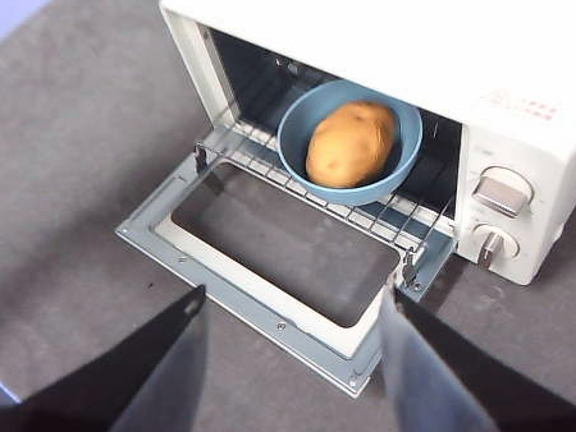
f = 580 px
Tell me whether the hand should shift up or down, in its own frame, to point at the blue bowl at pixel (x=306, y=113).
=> down
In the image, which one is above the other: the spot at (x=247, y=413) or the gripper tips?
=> the gripper tips
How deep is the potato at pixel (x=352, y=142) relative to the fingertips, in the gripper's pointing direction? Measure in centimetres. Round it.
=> 33 cm
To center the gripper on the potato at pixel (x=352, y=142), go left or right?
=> right
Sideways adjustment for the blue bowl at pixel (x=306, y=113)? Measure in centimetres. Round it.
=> right: 1 cm
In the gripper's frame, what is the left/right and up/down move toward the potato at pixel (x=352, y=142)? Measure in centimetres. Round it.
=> right: 5 cm, then down: 6 cm
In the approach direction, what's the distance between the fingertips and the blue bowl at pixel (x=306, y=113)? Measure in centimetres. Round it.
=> 38 cm
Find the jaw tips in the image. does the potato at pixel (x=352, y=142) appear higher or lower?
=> higher
